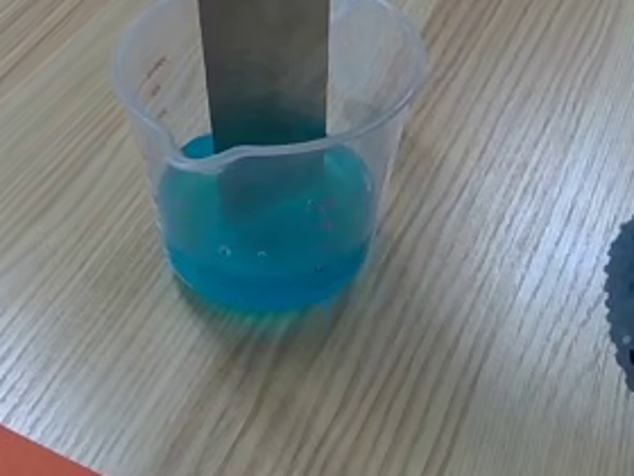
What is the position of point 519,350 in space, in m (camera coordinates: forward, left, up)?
(0.303, -0.065, -0.036)

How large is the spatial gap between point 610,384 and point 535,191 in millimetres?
87

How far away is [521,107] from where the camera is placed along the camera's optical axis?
39.0 centimetres

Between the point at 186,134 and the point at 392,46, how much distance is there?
0.086 metres

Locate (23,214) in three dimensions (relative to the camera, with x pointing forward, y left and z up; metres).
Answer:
(0.341, 0.116, 0.009)

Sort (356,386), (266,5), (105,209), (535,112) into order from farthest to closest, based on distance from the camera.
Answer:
(535,112), (105,209), (356,386), (266,5)

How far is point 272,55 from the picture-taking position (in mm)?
261

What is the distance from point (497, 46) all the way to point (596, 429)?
19.9cm

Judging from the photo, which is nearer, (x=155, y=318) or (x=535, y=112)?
(x=155, y=318)

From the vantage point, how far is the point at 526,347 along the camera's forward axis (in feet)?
0.997

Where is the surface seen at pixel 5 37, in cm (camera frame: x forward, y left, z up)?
(42.6, 15.5, 10.0)

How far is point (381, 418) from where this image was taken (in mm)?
283

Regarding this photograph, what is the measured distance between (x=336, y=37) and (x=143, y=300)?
0.114 metres

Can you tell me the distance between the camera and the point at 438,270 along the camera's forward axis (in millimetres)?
326

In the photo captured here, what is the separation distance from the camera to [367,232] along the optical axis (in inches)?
11.83

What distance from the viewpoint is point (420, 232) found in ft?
1.111

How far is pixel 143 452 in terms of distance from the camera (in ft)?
0.892

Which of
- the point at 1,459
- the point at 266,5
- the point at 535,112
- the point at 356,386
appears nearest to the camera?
the point at 266,5

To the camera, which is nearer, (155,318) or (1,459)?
(1,459)

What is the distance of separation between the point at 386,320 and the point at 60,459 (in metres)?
0.117

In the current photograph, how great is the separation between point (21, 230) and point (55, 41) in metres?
0.129

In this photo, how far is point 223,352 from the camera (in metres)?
0.298
